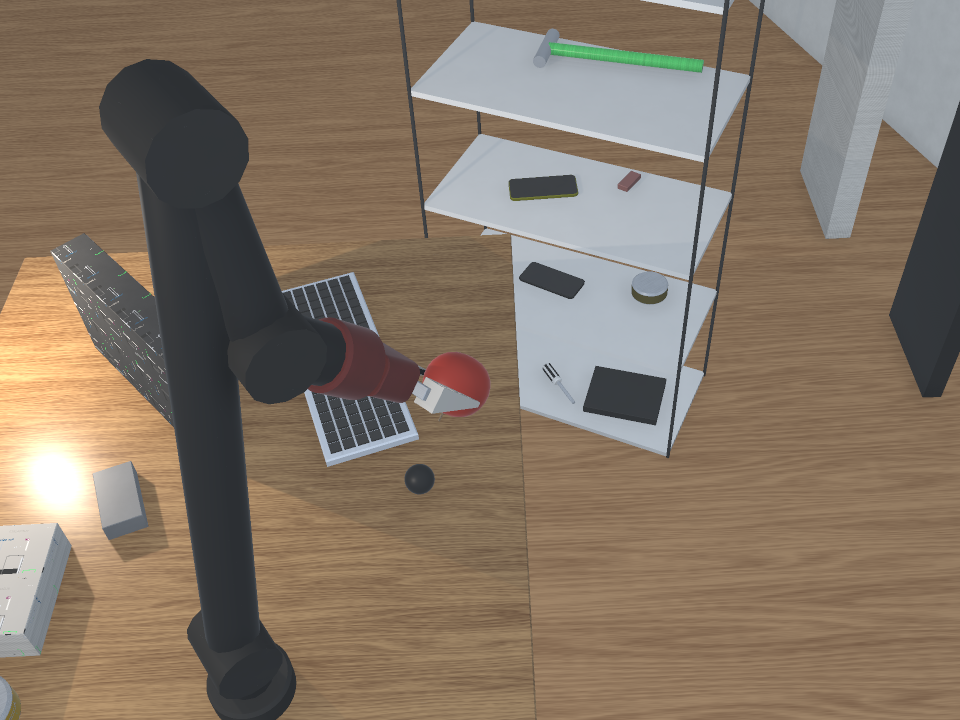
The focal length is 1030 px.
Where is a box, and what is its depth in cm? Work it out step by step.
Location: (119, 500)
Edges: (98, 505), (141, 495)
Span in pixels = sqrt((141 - 98)**2 + (505 - 495)**2) = 44 px
True span ~ 5.6 cm
Distance = focal length * true span / span in pixels = 1030 * 5.6 / 44 = 131.1 cm
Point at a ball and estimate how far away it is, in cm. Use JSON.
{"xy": [419, 479], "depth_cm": 133.1}
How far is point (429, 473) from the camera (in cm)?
133.9
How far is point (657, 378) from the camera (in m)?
2.625
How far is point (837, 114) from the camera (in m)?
2.845
